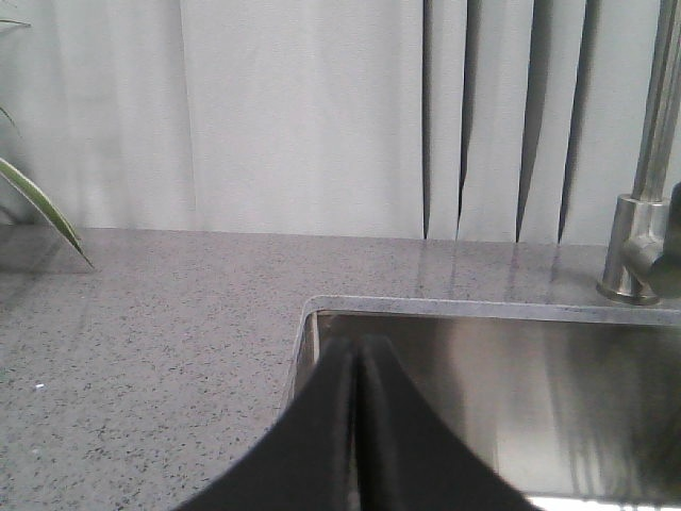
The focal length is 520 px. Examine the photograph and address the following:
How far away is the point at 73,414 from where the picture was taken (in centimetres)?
30.8

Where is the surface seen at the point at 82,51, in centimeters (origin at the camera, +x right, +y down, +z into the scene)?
(-26.5, -19.6, 58.1)

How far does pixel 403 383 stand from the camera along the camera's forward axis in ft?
0.28

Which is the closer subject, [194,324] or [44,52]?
[194,324]

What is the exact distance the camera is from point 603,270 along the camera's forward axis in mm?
484

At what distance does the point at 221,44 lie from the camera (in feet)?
1.87

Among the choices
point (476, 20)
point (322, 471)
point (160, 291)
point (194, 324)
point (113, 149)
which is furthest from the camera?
point (113, 149)

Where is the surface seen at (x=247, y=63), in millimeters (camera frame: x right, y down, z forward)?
(-85, -182, 574)

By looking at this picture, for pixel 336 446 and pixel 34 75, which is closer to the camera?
pixel 336 446

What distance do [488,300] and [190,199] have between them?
35.7 cm

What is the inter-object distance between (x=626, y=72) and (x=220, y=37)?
42.9cm

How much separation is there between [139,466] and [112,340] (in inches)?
5.47

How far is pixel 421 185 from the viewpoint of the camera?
60.3 centimetres

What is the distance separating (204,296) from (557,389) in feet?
1.05

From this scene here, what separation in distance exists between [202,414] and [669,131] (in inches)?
16.51

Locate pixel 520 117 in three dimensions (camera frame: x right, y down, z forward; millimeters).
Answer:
(213, -123, 572)

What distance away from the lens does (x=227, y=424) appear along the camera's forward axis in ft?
0.98

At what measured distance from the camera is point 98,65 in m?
0.58

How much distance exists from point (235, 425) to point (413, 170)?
14.97 inches

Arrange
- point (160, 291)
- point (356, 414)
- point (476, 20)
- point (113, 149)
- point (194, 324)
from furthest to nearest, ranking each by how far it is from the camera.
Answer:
point (113, 149), point (476, 20), point (160, 291), point (194, 324), point (356, 414)

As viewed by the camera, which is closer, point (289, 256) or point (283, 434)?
point (283, 434)

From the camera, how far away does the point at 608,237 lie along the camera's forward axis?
0.60m

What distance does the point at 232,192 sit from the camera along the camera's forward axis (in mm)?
619
